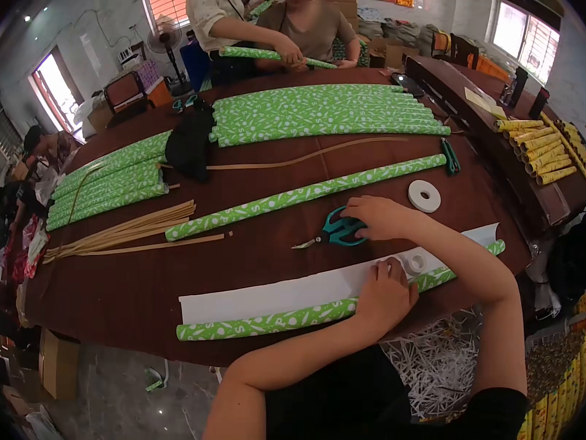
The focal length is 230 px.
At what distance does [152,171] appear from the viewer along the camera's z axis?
0.53 m

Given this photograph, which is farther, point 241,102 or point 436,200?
point 241,102

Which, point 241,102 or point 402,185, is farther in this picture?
point 241,102

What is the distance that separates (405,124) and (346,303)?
0.52 m

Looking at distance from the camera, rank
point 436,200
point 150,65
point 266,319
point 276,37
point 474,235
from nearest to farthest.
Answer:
point 266,319
point 474,235
point 436,200
point 276,37
point 150,65

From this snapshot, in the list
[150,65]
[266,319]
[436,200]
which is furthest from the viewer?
[150,65]

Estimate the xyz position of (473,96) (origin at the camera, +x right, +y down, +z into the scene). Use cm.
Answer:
(71.6, -48.7, 56.7)

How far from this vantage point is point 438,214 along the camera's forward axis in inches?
16.24

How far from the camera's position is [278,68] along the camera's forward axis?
793 millimetres

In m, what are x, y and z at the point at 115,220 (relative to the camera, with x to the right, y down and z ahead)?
(-0.473, 0.000, 0.464)

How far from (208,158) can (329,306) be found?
0.47 meters

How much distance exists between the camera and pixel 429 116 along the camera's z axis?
0.57 meters

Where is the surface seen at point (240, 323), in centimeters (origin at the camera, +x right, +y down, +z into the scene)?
(-8.5, 16.6, 32.8)

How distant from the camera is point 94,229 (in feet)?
1.47

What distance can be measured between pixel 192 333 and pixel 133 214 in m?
0.35

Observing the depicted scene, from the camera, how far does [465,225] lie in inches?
15.28

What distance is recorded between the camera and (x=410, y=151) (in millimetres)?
519

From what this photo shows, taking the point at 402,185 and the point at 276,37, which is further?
the point at 276,37

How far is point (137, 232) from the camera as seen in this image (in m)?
0.43

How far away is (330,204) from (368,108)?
362 mm

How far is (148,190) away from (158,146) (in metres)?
0.14

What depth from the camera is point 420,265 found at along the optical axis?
37.3 cm

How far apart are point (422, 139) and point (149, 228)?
29.70 inches
